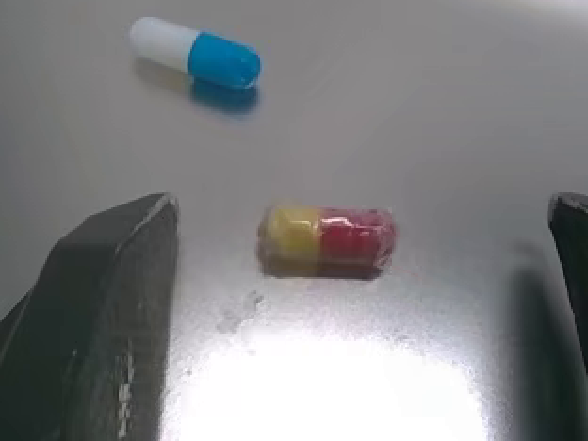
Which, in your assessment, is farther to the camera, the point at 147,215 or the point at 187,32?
the point at 187,32

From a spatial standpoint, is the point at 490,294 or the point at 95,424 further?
the point at 490,294

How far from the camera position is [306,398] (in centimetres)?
9.5

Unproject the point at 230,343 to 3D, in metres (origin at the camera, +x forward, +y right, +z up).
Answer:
(0.098, -0.008, -0.016)

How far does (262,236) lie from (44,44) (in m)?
0.051

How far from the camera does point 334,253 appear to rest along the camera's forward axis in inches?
4.03

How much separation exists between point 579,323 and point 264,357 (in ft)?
0.134

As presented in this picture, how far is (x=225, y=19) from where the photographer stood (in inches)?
4.98

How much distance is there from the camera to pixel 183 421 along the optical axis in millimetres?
92

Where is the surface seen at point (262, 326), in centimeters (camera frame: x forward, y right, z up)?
(9.9, -0.4, -1.4)

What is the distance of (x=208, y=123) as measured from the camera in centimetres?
11.4

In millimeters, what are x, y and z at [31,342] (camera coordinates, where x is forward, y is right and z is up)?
(67, -23, -11)

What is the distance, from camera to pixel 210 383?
0.095 m

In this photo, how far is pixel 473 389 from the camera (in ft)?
0.317

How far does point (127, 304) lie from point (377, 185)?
0.143ft

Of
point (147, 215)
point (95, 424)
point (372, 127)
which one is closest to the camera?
point (95, 424)

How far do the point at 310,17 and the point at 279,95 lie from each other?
1.9 centimetres

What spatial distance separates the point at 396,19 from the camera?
0.423 feet

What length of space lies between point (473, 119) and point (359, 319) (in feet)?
0.129

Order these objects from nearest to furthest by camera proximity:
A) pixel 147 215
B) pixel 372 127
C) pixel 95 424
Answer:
pixel 95 424, pixel 147 215, pixel 372 127

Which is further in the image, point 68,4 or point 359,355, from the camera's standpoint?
point 68,4

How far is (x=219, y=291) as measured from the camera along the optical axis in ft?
0.332

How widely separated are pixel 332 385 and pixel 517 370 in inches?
0.95
